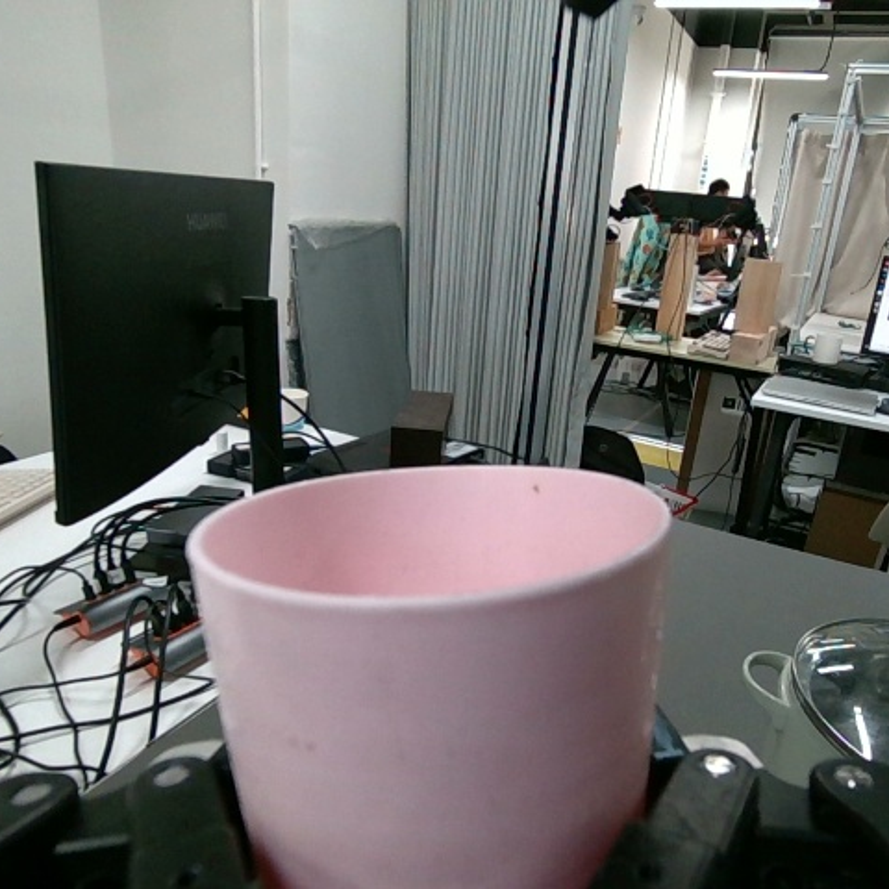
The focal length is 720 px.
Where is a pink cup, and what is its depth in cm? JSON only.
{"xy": [436, 638], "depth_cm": 8.0}
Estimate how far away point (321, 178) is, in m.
2.138
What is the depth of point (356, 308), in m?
2.343
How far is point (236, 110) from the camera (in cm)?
203.5
